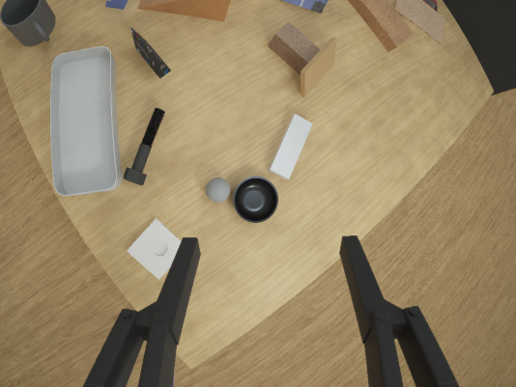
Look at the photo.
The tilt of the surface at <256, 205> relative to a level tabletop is 1 degree.
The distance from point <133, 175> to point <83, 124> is 0.134 meters.
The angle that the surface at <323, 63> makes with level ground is 62 degrees.
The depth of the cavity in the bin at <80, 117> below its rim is 0.037 meters.
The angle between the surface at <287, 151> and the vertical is 90 degrees.
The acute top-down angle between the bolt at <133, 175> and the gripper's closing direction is 71 degrees.
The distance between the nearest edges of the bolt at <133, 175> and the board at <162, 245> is 0.057 meters.
